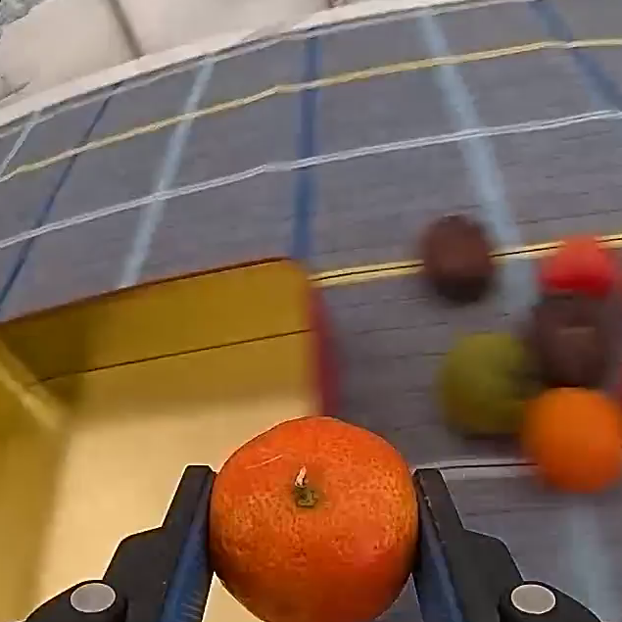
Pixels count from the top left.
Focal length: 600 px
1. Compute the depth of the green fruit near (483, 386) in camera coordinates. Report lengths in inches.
7.8
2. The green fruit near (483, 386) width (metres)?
0.033
